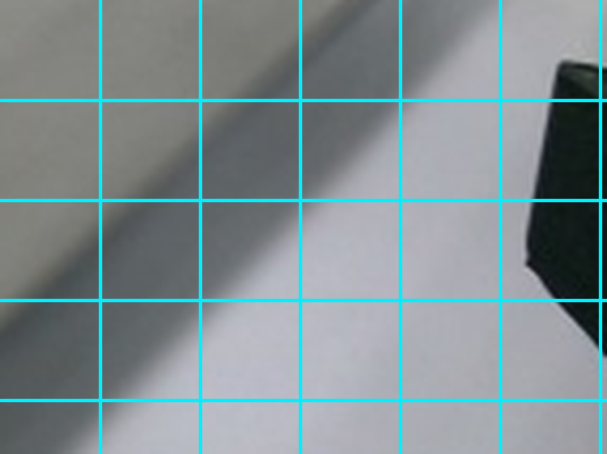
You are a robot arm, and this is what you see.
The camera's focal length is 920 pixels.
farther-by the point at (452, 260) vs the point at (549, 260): 197 mm
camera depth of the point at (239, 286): 290 mm
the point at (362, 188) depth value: 320 mm
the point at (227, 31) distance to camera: 333 mm
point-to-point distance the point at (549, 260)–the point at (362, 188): 209 mm
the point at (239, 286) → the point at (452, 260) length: 70 mm
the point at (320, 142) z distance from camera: 328 mm
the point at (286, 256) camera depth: 300 mm
